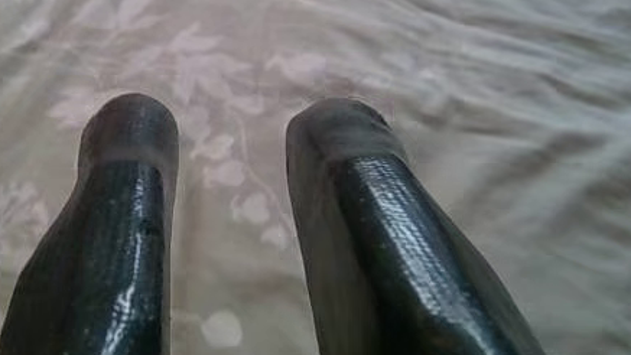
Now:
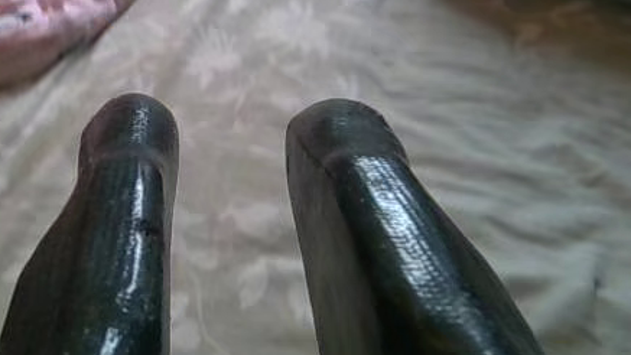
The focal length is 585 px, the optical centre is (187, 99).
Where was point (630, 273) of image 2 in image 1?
out of view
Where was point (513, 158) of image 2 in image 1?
[576, 21]
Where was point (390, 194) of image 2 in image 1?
on the gripper
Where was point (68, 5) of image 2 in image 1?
out of view
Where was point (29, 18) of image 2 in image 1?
out of view
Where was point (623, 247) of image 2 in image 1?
out of view
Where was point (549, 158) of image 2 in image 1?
[615, 22]
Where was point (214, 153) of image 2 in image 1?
[261, 4]
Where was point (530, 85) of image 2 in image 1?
out of view
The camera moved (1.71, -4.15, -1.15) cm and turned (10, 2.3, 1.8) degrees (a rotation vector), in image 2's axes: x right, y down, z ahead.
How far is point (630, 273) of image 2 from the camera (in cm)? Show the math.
In image 1: out of view, so can't triangulate
Depth ~ 43.1 cm
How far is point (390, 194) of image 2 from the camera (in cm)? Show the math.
In image 1: it moves with the camera, so can't triangulate
Depth ~ 6.8 cm
